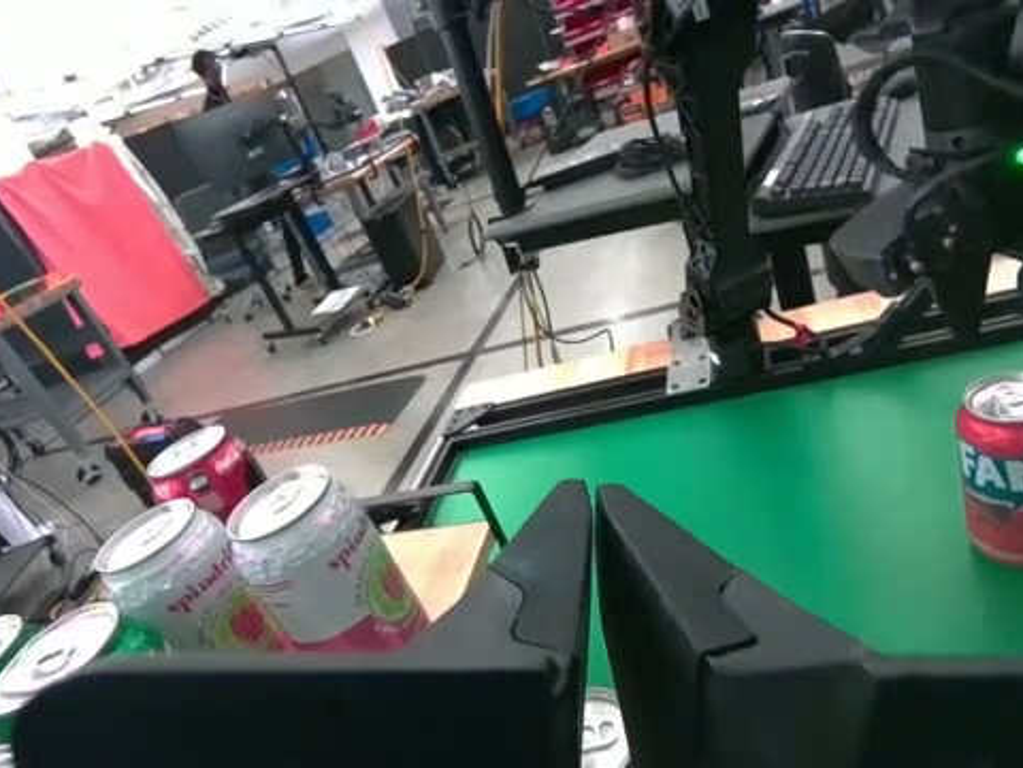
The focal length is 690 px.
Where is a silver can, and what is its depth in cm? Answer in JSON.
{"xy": [312, 553], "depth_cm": 32.1}
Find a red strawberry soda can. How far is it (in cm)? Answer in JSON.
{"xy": [1017, 419], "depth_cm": 40.9}
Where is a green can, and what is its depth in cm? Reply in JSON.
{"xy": [92, 632], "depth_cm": 29.4}
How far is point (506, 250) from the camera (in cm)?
128.1
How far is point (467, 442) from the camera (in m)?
0.876
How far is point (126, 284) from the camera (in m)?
4.528
